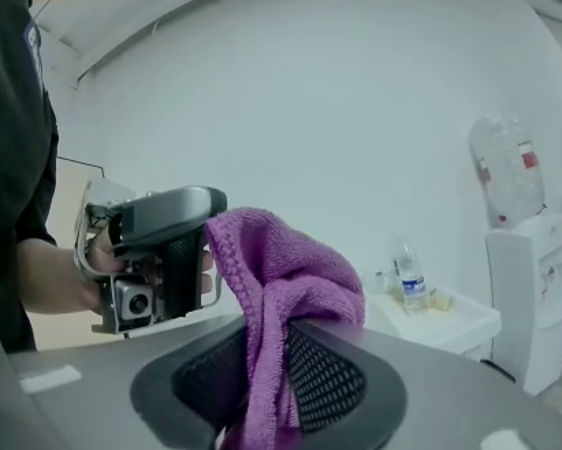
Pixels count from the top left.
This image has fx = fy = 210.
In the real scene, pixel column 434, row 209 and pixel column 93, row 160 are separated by 208cm, point to point.
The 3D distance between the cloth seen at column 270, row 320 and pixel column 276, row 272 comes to 2cm.
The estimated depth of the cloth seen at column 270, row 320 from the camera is 10cm.
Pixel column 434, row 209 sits 79cm from the camera.
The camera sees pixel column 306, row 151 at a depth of 89cm.
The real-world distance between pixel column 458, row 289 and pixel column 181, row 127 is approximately 163cm.
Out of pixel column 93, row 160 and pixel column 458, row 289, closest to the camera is pixel column 458, row 289.
